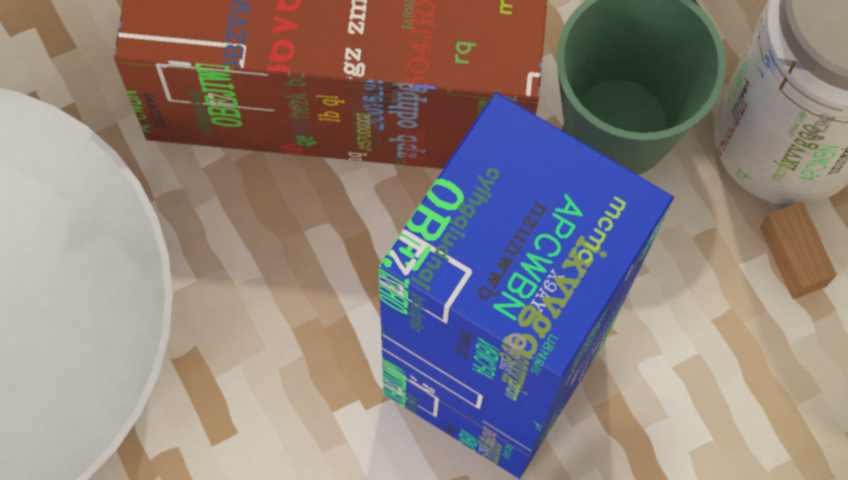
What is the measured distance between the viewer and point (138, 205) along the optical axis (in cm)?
71.8

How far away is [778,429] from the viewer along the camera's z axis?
738 mm

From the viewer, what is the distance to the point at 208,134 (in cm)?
75.6

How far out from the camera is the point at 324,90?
27.33 inches

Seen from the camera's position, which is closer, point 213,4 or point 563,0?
point 213,4

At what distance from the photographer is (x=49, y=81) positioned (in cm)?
78.0

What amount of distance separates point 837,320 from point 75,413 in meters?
0.329

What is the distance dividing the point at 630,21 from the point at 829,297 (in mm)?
149

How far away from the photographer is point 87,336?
73.9 cm

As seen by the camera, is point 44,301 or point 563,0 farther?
point 563,0

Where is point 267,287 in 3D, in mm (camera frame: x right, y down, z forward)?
(-68, 21, 753)

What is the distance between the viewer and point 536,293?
21.69 inches

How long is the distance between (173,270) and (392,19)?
0.154m

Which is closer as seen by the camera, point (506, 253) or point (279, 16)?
point (506, 253)

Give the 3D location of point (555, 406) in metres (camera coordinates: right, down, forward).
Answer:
(0.048, 0.061, 0.631)

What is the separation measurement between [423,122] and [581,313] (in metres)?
0.190

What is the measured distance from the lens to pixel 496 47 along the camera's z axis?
0.686m
